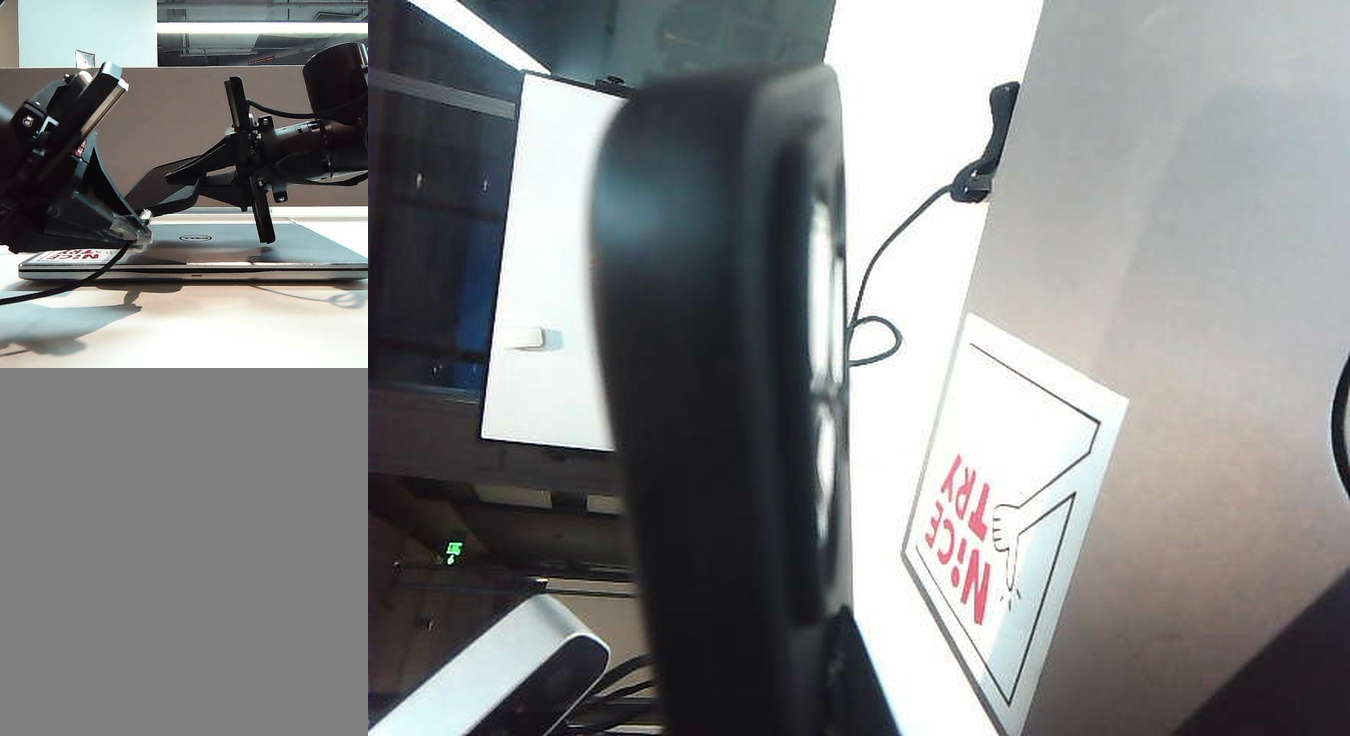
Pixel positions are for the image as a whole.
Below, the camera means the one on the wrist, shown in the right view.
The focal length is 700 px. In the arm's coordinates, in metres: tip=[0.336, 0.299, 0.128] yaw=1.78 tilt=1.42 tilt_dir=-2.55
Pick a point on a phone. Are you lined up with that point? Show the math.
Phone: at (714, 386)
Where the gripper would land if lowered vertically: (1222, 688)
Error right in the image ~ 0.046 m (as if seen from straight overhead; perspective puts the point's pixel left of the landing spot)
Error up in the image ~ 0.008 m
Image right, in the arm's axes = (cos(yaw), sin(yaw)) = (cos(1.78), sin(1.78)) = (-0.208, 0.978)
Image up, in the arm's axes = (-sin(yaw), cos(yaw)) = (-0.978, -0.208)
Move = error right * image right + error up * image up = 0.046 * (-0.208, 0.978) + 0.008 * (-0.978, -0.208) = (-0.017, 0.043) m
Target = tip + move = (0.336, 0.299) + (-0.017, 0.043) = (0.319, 0.342) m
Length of the move = sqrt((-0.017)**2 + 0.043**2) = 0.046 m
Lined up (within 0.02 m)? 0.046 >= 0.02, so no
